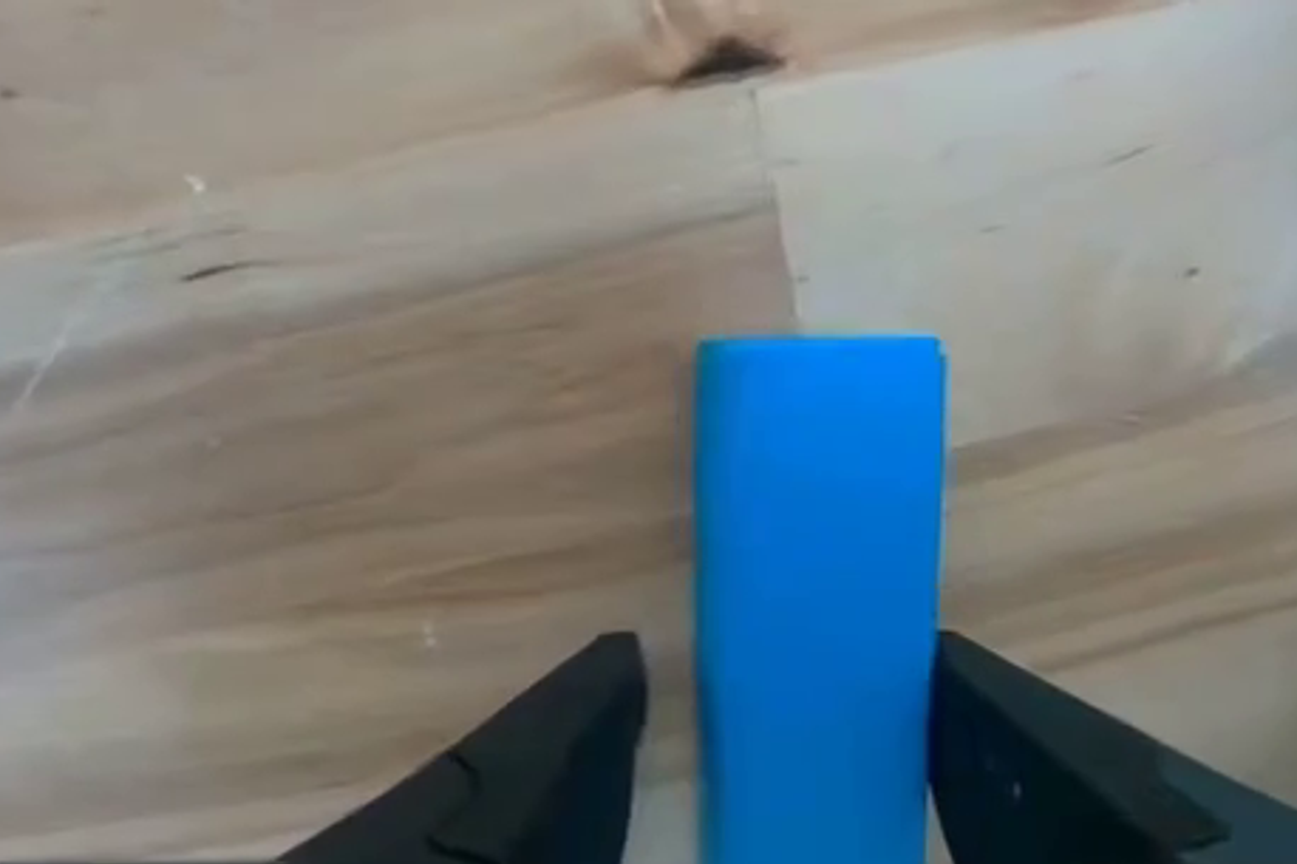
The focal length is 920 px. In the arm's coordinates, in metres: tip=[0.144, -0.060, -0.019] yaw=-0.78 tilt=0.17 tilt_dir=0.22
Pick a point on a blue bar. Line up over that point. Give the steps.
Blue bar: at (816, 667)
Spot straight below the gripper: (784, 669)
Gap right in the picture ≈ 0.000 m
Gap up in the picture ≈ 0.007 m
Picture right, in the arm's axes = (cos(yaw), sin(yaw)) = (cos(-0.78), sin(-0.78)) = (0.711, -0.703)
Picture up, in the arm's axes = (-sin(yaw), cos(yaw)) = (0.703, 0.711)
Move = gap right × picture right + gap up × picture up = 0.000 × (0.711, -0.703) + 0.007 × (0.703, 0.711) = (0.005, 0.005) m
Target = tip + move = (0.144, -0.060) + (0.005, 0.005) = (0.149, -0.055) m
Distance to move = √(0.005² + 0.005²) = 0.007 m
Already lined up (within 0.02 m)? 0.007 < 0.02, so yes
